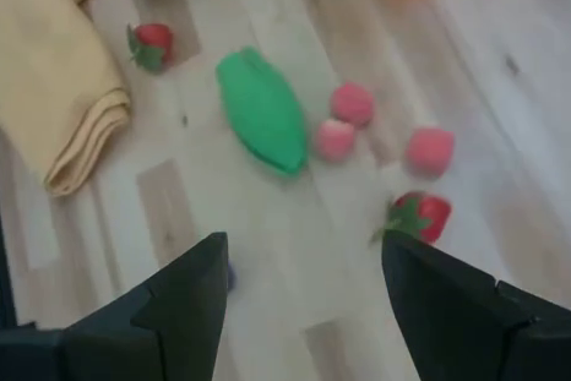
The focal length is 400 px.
1. Can you tell whether the red strawberry at pixel <151, 38> is broader than 0.6 inches? (Y/N)
Y
